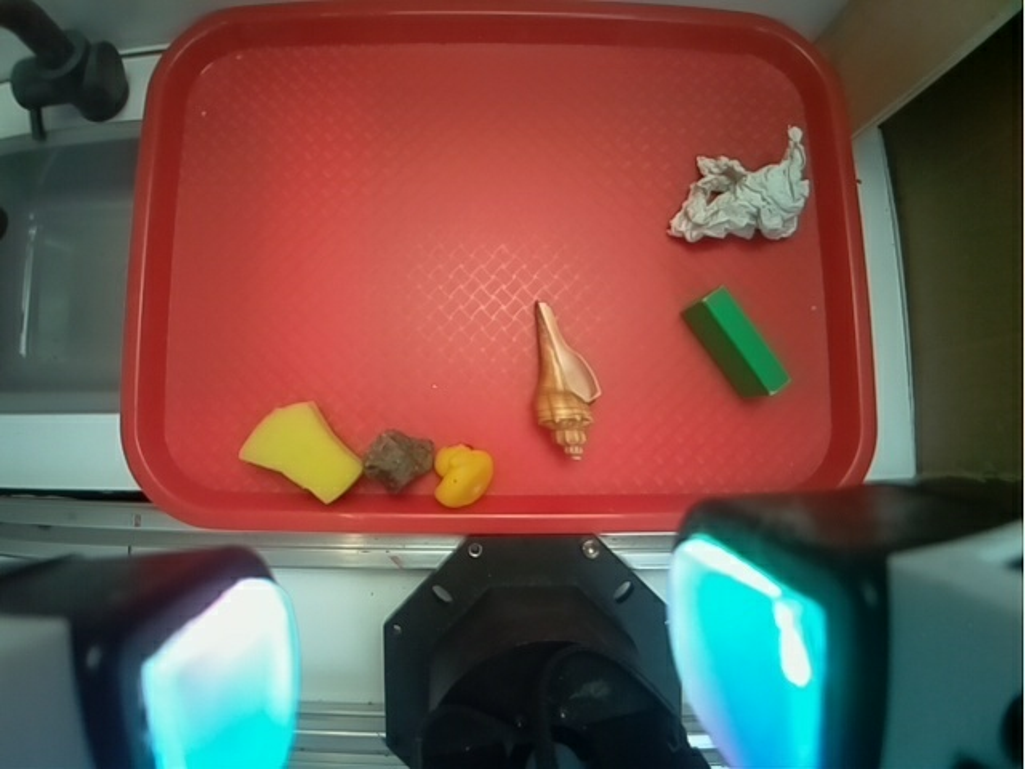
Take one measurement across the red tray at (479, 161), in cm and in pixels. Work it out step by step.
Actual span ≈ 39.8 cm
Opposite edges: (132, 266), (864, 266)
Span in pixels = 864 − 132 = 732 px
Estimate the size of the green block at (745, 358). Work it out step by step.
Actual span ≈ 5.9 cm
Opposite edges: (702, 298), (771, 394)
Span in pixels = √((771 − 702)² + (394 − 298)²) = 118 px
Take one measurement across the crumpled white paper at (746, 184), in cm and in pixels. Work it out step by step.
Actual span ≈ 5.9 cm
Opposite edges: (691, 186), (809, 182)
Span in pixels = √((809 − 691)² + (186 − 182)²) = 118 px
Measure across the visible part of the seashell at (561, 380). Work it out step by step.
Actual span ≈ 3.0 cm
Opposite edges: (538, 380), (596, 380)
Span in pixels = 596 − 538 = 58 px
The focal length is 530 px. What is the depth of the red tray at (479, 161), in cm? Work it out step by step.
Depth = focal length × actual span / span in pixels = 530 × 39.8 / 732 = 28.8 cm
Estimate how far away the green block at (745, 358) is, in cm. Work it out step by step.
Depth = focal length × actual span / span in pixels = 530 × 5.9 / 118 = 26.5 cm
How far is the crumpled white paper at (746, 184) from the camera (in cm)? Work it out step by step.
Depth = focal length × actual span / span in pixels = 530 × 5.9 / 118 = 26.5 cm
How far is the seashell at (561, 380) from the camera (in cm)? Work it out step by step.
Depth = focal length × actual span / span in pixels = 530 × 3.0 / 58 = 27.4 cm
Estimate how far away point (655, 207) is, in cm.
29.3
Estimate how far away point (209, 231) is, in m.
0.291
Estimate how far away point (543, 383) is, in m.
0.269
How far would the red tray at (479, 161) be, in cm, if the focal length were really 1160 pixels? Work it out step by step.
Depth = focal length × actual span / span in pixels = 1160 × 39.8 / 732 = 63.1 cm
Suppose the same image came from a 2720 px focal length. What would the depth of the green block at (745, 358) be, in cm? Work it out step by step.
Depth = focal length × actual span / span in pixels = 2720 × 5.9 / 118 = 136.0 cm
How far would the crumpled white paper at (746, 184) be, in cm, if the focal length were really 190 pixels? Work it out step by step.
Depth = focal length × actual span / span in pixels = 190 × 5.9 / 118 = 9.5 cm
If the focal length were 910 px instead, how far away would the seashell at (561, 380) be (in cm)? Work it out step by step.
Depth = focal length × actual span / span in pixels = 910 × 3.0 / 58 = 47.1 cm
